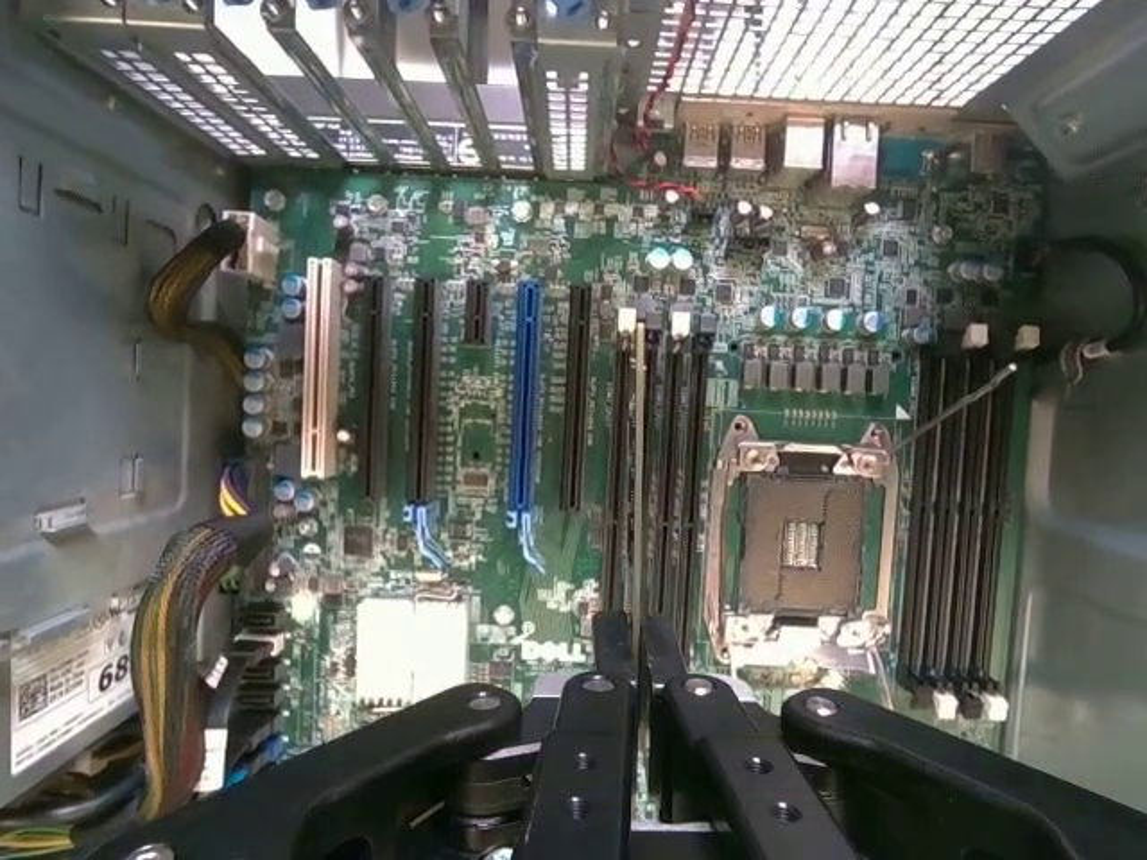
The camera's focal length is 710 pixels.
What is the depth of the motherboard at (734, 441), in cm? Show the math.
Actual size ~ 31.7 cm
Endpoints: (246, 447), (1022, 439)
Size in pixels = sqrt((1022 - 246)**2 + (447 - 439)**2) = 776 px
Distance from the camera = focal length * actual size / size in pixels = 710 * 31.7 / 776 = 29.0 cm
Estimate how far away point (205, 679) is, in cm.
26.5
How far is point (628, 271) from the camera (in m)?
0.282
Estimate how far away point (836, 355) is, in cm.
28.5
